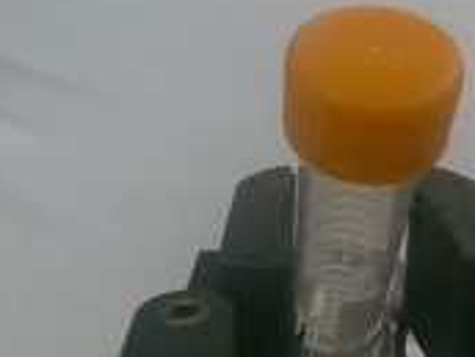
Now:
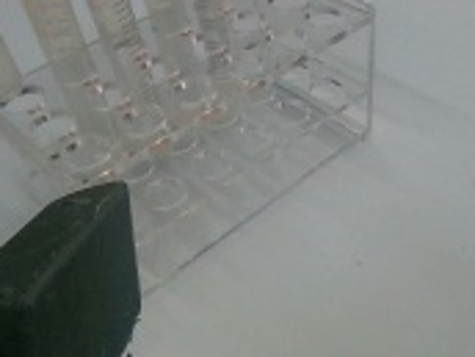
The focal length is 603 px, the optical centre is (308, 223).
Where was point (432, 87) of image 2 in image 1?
[67, 64]
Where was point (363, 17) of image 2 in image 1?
out of view
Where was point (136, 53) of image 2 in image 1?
out of view
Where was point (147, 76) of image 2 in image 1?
out of view
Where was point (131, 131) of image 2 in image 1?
out of view
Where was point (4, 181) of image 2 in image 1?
out of view
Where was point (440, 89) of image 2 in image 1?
[78, 65]
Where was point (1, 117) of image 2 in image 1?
out of view
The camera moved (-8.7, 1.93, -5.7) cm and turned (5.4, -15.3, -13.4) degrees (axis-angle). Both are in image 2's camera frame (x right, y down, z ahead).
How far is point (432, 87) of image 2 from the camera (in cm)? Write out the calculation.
Same point in image 1: (67, 64)
Lens distortion: small
Corrected for the turn = (67, 64) rotated by (-5.4, 15.3, 13.4) degrees = (274, 101)
Disparity in x = 274 - 432 = -158 px
Pixels from centre = 274 - 308 = -34 px
Depth = (focal length * move right - pixels from centre * move ahead) / disparity = (603 * (-8.7) - (-34) * (-5.7)) / (-158) = (-5246.1 - 193.8) / (-158) = -5439.9 / (-158) = 34.4 cm
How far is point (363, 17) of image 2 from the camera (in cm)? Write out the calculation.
Same point in image 1: out of view, so can't triangulate
Depth by eye ≈ 26.1 cm
